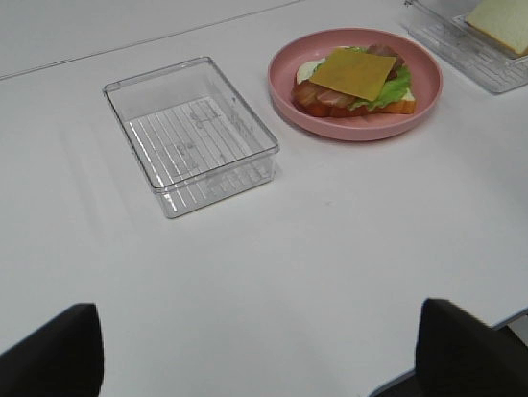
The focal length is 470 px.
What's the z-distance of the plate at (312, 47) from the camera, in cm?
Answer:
63.5 cm
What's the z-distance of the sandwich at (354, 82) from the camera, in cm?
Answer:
54.6 cm
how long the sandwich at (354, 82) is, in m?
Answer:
0.135 m
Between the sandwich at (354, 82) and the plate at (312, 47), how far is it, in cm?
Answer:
11.9 cm
